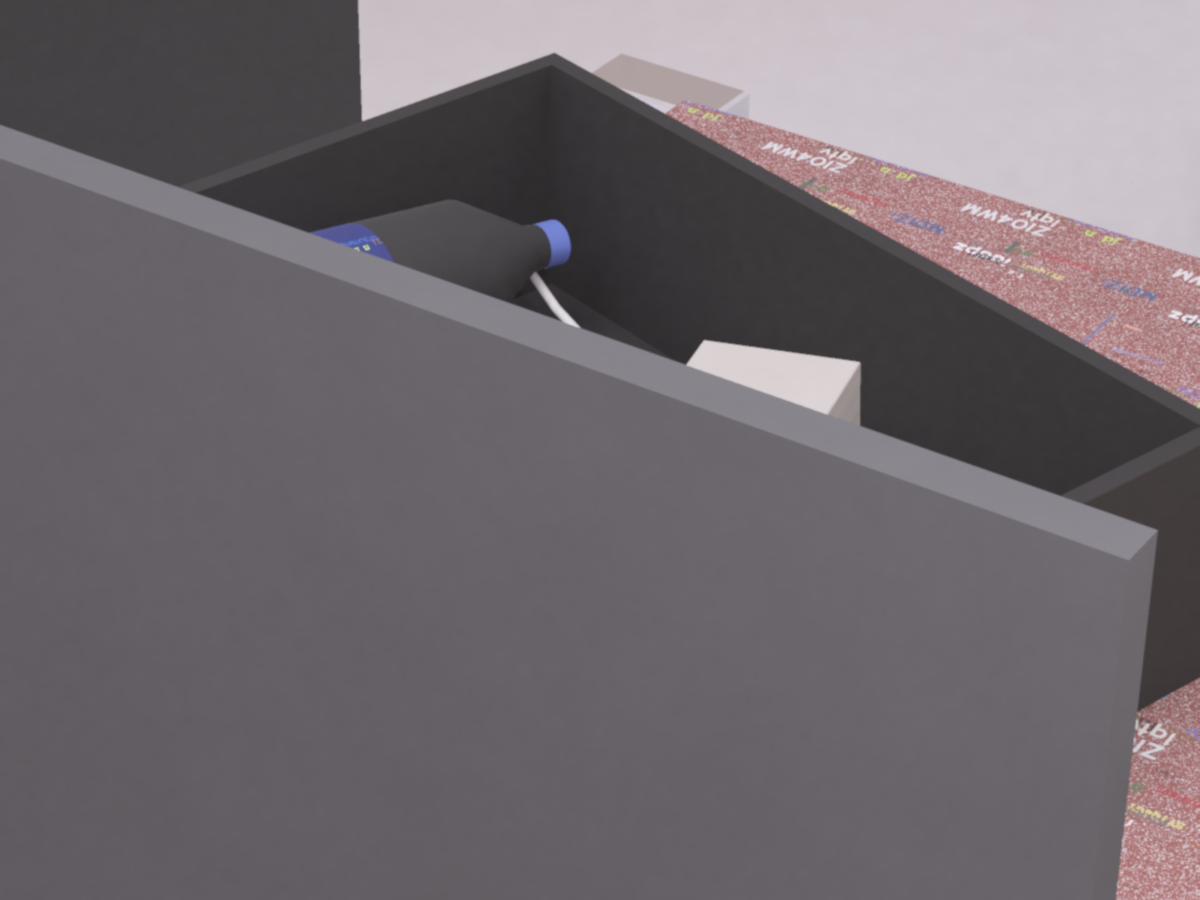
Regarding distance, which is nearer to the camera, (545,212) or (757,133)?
(545,212)

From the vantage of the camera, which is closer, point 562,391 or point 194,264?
point 562,391

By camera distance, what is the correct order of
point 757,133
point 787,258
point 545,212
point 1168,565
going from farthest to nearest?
point 757,133 → point 545,212 → point 787,258 → point 1168,565

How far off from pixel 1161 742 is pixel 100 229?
2.931 ft

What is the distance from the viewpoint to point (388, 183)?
7.378ft

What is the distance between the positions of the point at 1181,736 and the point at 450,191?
0.628 m

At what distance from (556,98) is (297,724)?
103.7cm

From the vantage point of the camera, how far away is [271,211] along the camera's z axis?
219.4 cm

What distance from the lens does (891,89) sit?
182.52 inches

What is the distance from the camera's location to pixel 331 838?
4.436 feet

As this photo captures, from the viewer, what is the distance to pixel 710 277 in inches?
88.24

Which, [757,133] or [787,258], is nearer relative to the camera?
[787,258]

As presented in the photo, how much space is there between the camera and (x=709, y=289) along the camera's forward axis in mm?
2247

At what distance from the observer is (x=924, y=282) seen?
2074 millimetres

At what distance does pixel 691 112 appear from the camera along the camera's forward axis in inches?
102.94

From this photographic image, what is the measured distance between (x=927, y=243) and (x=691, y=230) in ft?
0.885

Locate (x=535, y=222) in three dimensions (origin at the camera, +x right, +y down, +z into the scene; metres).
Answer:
(-0.044, -0.154, 2.353)

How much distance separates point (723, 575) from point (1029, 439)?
0.907 meters

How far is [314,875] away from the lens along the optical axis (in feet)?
4.491

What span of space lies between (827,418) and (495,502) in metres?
0.140

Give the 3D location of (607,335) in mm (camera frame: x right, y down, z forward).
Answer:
(5, -77, 2331)

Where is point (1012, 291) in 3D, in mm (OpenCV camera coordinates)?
(284, -109, 2392)

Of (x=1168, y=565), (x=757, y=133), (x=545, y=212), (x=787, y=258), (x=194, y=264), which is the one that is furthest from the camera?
(x=757, y=133)
